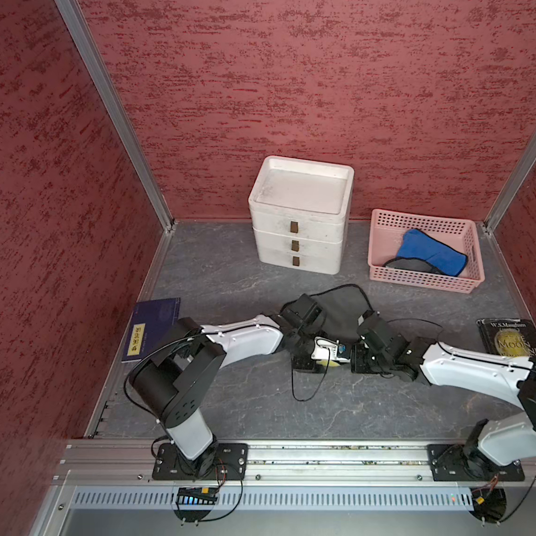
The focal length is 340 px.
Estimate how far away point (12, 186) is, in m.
0.631
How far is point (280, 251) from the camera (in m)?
1.042
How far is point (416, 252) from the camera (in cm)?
114.2
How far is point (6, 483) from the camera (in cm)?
61.8
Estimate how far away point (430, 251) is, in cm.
115.7
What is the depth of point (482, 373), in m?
0.519
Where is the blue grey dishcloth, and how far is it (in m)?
(418, 250), 1.141 m
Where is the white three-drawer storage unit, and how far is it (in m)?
(300, 207), 0.927 m
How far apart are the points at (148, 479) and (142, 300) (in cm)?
51.4
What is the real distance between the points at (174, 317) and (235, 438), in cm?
38.0
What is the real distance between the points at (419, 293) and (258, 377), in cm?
54.9
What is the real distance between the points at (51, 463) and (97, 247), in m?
0.490
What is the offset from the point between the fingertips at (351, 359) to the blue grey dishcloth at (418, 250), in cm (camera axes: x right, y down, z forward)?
25.6, -28.4, 26.1
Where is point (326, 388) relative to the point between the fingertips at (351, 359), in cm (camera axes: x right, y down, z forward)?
-6.5, 6.9, -1.8
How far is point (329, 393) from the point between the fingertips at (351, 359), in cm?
9.9
